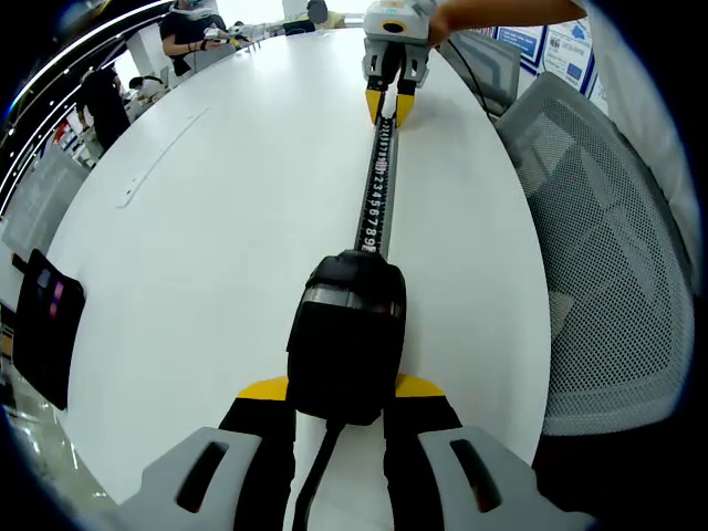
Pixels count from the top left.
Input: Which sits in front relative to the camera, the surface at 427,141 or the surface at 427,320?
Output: The surface at 427,320
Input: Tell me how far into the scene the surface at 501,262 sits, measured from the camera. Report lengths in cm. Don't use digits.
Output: Nineteen centimetres
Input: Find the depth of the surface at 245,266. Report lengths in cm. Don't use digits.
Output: Nineteen centimetres
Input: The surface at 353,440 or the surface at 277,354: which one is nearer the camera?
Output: The surface at 353,440
